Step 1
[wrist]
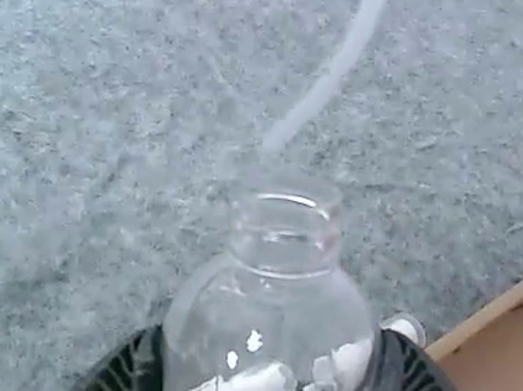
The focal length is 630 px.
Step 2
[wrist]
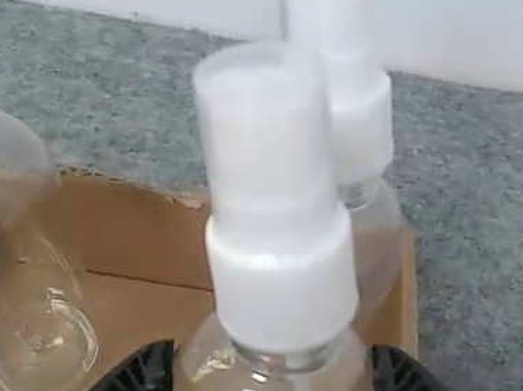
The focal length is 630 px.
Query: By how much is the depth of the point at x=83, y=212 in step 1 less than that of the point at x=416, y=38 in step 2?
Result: 58 mm.
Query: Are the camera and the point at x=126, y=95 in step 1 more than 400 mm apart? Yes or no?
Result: No.
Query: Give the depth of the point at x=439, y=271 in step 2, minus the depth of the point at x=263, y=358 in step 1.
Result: 159 mm.
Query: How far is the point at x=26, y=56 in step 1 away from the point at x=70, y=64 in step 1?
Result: 20 mm.
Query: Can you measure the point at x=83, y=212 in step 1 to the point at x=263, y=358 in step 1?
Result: 182 mm.
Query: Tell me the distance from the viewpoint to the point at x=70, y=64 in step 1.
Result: 319 mm.
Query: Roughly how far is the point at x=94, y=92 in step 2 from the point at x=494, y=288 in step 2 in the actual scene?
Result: 225 mm.
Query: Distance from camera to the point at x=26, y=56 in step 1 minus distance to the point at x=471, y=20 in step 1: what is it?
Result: -103 mm.
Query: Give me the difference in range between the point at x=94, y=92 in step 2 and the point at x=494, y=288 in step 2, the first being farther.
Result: 72 mm.
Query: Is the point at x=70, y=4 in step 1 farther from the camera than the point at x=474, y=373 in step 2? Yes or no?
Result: Yes.
